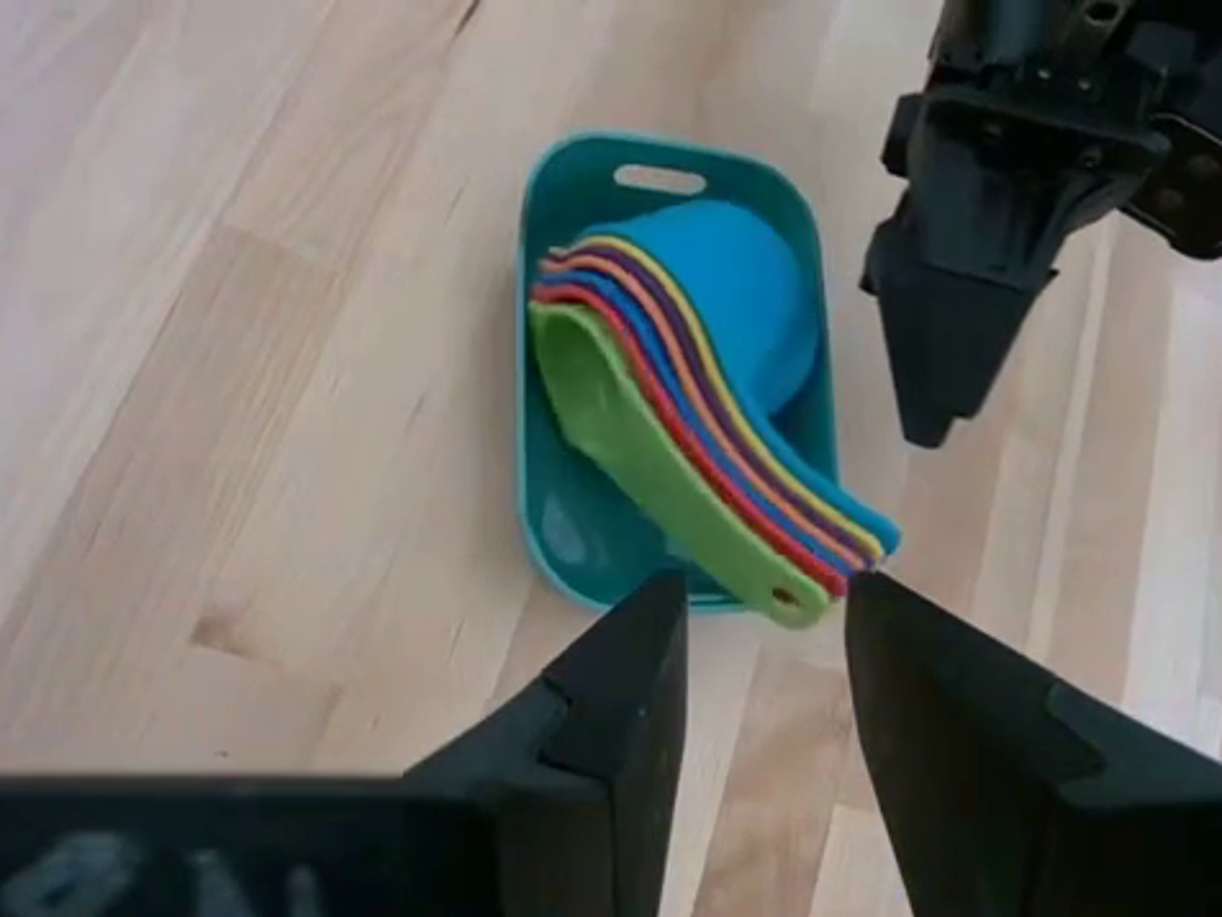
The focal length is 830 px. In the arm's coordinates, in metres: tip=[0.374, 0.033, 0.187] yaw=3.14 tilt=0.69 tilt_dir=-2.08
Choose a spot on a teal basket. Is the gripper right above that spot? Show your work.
Teal basket: at (596, 540)
Going straight down, the gripper lands at: (510, 634)
Gap right in the image: about 0.029 m
Gap up in the image: about 0.034 m
Image right, in the arm's axes = (cos(yaw), sin(yaw)) = (cos(3.14), sin(3.14)) = (-1.000, 0.002)
Image up, in the arm's axes = (-sin(yaw), cos(yaw)) = (-0.002, -1.000)
Move = gap right * image right + gap up * image up = 0.029 * (-1.000, 0.002) + 0.034 * (-0.002, -1.000) = (-0.029, -0.034) m
New position = tip + move = (0.374, 0.033) + (-0.029, -0.034) = (0.345, -0.001) m
Length of the move = sqrt((-0.029)^2 + (-0.034)^2) = 0.045 m
Lined up (within 0.02 m)? 0.045 >= 0.02, so no
